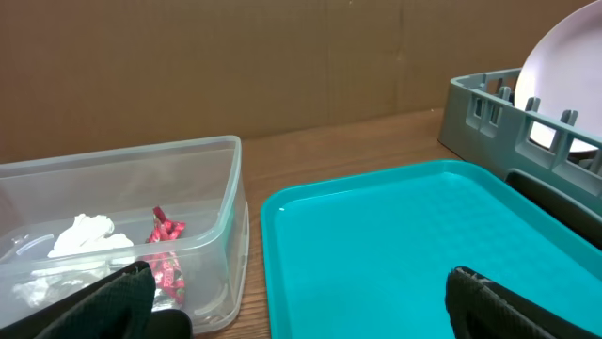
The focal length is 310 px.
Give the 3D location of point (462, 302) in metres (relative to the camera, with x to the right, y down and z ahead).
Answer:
(0.046, 0.038, 0.087)

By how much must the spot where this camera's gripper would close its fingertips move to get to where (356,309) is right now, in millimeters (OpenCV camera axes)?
(49, 89, 173)

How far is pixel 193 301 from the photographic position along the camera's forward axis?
24.3 cm

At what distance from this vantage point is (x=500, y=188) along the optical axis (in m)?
0.37

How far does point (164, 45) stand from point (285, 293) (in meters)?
0.46

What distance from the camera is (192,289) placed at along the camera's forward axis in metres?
0.23

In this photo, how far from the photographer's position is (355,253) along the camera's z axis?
1.061ft

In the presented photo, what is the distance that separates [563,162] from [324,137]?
357 millimetres

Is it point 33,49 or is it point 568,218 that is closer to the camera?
point 568,218

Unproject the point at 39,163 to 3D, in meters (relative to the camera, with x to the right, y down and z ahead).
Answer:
(-0.312, -0.008, 0.360)

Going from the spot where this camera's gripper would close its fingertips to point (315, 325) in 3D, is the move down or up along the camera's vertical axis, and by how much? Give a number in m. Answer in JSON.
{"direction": "down", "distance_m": 0.099}

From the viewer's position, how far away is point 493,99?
406 millimetres

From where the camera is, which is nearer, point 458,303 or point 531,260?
point 458,303

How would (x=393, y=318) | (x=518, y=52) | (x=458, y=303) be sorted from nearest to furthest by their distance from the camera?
(x=458, y=303) → (x=393, y=318) → (x=518, y=52)

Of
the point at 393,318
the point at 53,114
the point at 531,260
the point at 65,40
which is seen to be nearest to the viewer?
the point at 393,318

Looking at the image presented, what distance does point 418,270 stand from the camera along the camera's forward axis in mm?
296

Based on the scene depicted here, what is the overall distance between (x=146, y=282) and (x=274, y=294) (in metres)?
0.20

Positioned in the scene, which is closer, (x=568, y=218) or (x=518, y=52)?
(x=568, y=218)

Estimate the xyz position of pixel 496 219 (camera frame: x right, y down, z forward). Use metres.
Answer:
(0.221, 0.056, 0.345)

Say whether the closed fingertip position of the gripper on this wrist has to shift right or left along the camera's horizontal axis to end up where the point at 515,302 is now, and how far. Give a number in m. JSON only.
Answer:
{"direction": "right", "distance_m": 0.050}

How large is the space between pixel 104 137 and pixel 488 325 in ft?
2.18

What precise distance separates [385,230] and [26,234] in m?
0.45

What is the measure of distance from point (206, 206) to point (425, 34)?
1.659 ft

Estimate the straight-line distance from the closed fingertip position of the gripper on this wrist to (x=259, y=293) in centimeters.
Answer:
22.1

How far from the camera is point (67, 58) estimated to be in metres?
0.50

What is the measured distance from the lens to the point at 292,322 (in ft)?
0.87

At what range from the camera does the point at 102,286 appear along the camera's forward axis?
0.07 m
